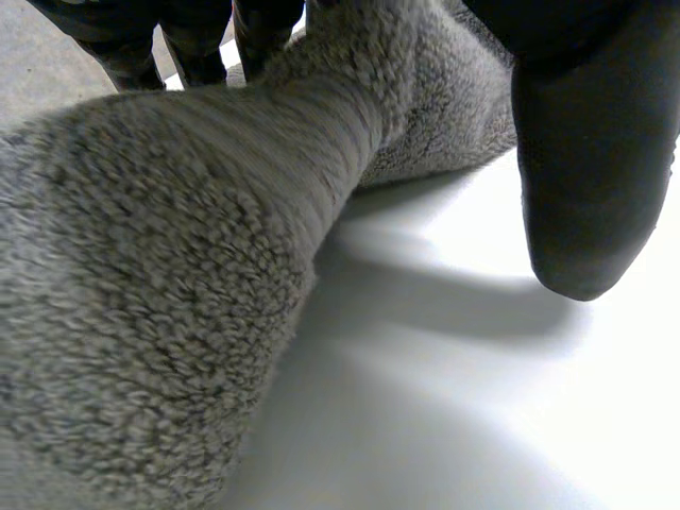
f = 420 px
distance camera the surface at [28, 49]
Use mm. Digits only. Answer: 519
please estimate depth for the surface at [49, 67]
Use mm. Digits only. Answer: 537
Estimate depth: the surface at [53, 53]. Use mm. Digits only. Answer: 536
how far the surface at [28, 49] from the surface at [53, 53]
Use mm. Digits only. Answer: 26
